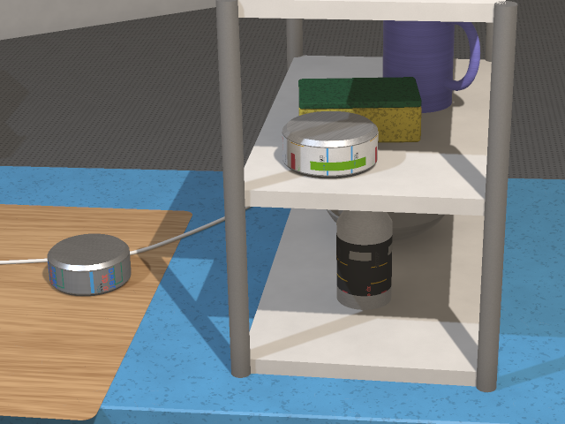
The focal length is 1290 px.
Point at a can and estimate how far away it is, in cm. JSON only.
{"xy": [89, 264], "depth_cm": 130.9}
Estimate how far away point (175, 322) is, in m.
1.27
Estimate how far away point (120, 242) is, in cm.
135.6
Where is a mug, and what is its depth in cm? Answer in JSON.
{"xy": [428, 58], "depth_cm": 125.1}
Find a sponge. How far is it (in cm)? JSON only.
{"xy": [369, 102], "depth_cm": 118.3}
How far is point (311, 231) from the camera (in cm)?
141.9
